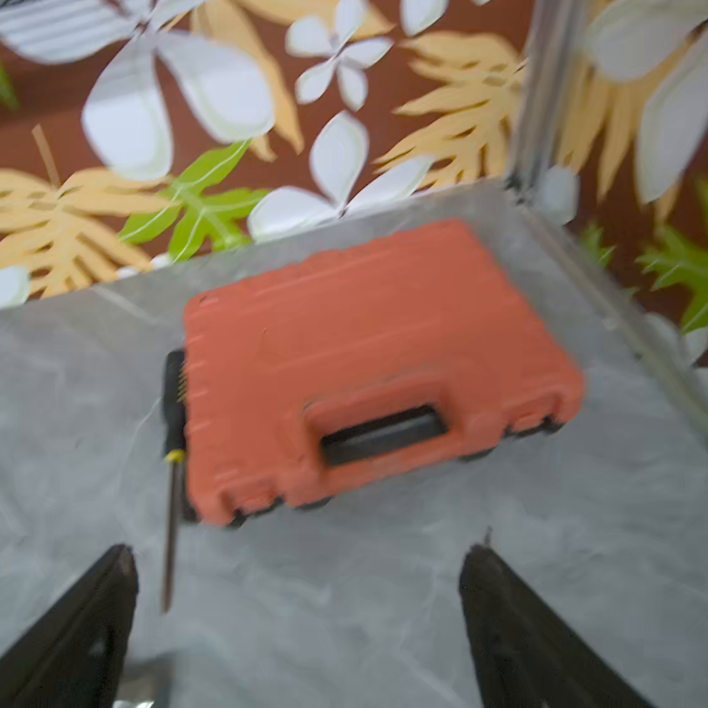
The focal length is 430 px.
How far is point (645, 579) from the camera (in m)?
0.250
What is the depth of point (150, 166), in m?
0.461
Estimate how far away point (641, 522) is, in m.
0.268
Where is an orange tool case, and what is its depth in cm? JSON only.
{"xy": [381, 346], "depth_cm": 31.5}
